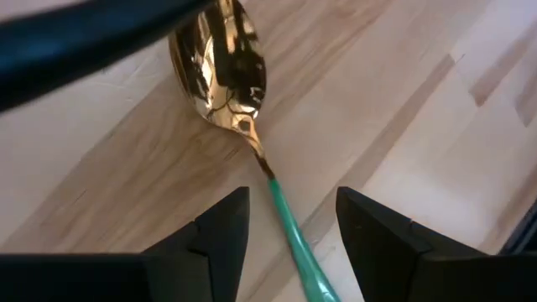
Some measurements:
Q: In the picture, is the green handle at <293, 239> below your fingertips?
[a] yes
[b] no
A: [a]
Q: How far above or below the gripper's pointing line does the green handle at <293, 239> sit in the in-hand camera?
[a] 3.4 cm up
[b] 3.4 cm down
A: [b]
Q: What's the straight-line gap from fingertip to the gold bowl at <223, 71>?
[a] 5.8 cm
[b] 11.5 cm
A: [a]
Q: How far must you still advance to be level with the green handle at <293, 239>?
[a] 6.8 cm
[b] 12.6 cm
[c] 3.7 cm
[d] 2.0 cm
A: [d]
